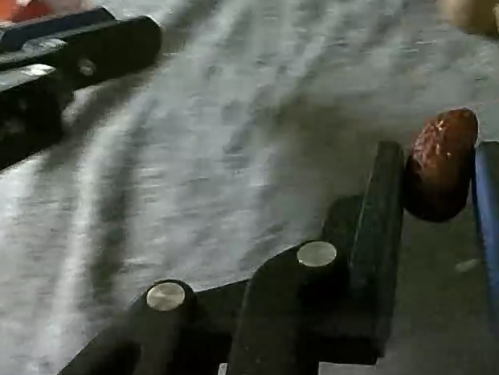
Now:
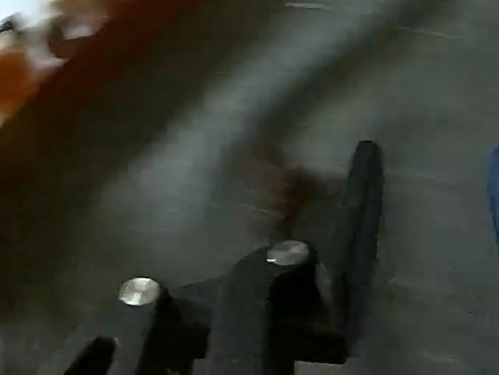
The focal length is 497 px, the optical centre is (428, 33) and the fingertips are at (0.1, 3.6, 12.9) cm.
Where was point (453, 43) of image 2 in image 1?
[187, 62]
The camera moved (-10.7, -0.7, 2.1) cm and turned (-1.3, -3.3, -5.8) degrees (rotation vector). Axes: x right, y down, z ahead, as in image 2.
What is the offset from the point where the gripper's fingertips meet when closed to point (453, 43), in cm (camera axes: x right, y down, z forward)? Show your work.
In image 1: (187, 62)
Lens distortion: too large to triangulate
Depth ≈ 19.2 cm
Right of the camera = (x - centre x) * depth / focal length = (453 - 428) * 19.2 / 497 = 1.0 cm
Down from the camera = (y - centre y) * depth / focal length = (43 - 33) * 19.2 / 497 = 0.4 cm
Offset = (right, down, depth) - fingertips = (1.0, 0.4, 19.2) - (0.1, 3.6, 12.9) = (0.9, -3.2, 6.3) cm
Would the fingertips close on that exact spot? no
